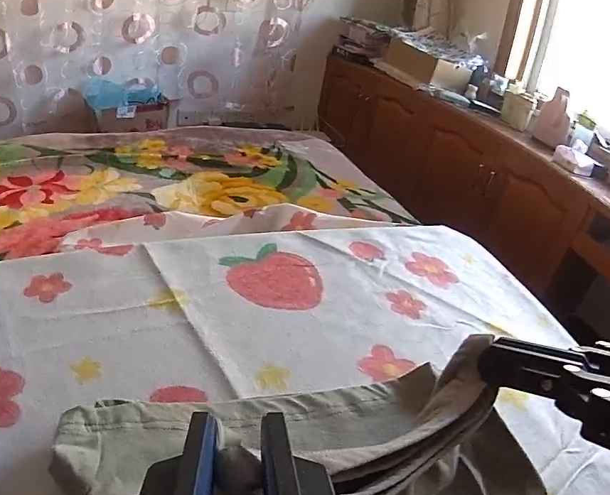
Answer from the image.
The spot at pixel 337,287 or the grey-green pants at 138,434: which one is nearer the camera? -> grey-green pants at 138,434
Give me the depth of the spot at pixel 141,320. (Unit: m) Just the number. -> 0.266
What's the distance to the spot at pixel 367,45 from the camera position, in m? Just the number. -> 2.001
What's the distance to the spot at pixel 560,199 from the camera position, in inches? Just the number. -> 47.8
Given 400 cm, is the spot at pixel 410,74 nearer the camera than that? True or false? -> true
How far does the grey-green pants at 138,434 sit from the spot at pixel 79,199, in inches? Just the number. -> 32.9
